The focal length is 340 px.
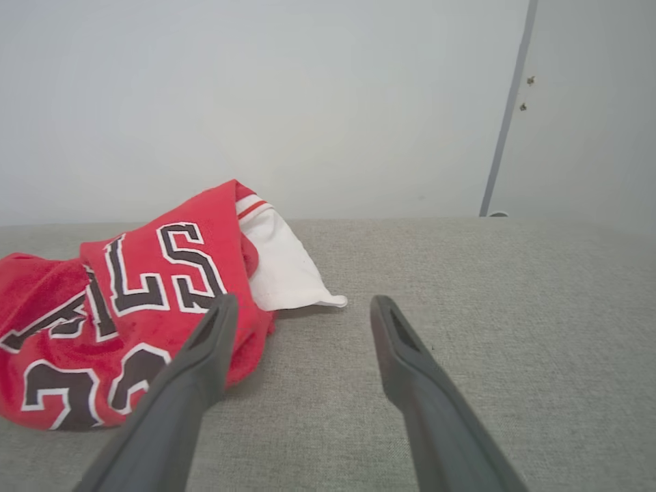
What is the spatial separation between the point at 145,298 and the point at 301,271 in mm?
109

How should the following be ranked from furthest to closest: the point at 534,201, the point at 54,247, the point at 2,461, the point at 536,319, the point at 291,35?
1. the point at 534,201
2. the point at 291,35
3. the point at 54,247
4. the point at 536,319
5. the point at 2,461

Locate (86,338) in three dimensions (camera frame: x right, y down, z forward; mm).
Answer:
(-122, 47, 159)

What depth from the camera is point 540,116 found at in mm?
507

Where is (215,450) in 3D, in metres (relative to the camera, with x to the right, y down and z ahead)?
(-0.056, 0.102, 0.163)

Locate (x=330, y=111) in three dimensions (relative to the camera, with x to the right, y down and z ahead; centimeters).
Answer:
(0.2, -19.4, 48.8)

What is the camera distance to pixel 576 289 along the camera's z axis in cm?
28.0

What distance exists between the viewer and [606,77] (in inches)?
18.94

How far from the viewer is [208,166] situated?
0.526 meters

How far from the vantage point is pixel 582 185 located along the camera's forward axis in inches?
22.25

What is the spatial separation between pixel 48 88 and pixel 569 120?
0.773 metres

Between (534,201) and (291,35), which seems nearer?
(291,35)

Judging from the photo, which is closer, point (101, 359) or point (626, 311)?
point (101, 359)

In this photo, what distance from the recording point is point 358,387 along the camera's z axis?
194 mm

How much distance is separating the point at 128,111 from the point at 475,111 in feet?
1.676

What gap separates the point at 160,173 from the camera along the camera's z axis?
0.531 m

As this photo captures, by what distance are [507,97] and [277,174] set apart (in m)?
0.346

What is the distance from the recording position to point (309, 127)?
1.638ft

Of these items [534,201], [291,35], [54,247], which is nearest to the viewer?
[54,247]

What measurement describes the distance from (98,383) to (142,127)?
45.9cm

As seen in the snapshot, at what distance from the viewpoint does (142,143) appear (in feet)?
1.660

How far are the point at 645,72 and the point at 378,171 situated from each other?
38.4 centimetres

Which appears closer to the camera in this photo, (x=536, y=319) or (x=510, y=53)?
(x=536, y=319)
